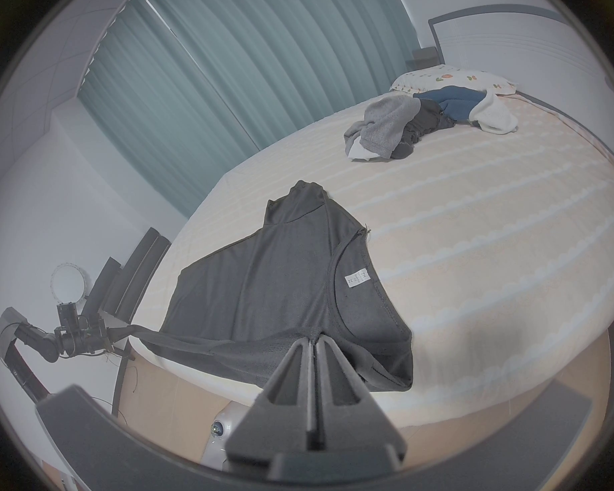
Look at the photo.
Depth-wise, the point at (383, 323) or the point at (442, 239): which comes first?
The point at (383, 323).
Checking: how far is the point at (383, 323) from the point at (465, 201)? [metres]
0.231 m.
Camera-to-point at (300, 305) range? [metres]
0.242 m.
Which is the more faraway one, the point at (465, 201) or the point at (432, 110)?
The point at (432, 110).
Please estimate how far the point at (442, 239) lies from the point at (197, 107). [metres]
2.131 m.
